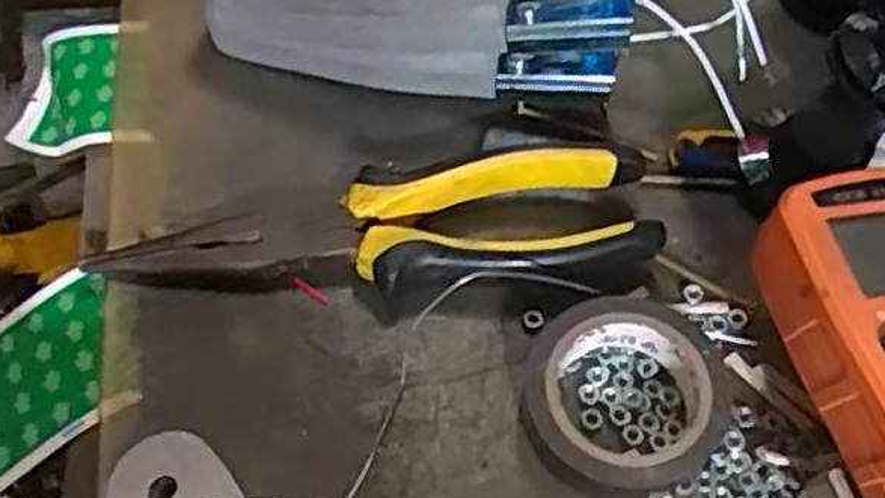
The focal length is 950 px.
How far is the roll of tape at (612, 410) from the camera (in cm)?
30.2
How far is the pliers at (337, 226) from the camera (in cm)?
32.7
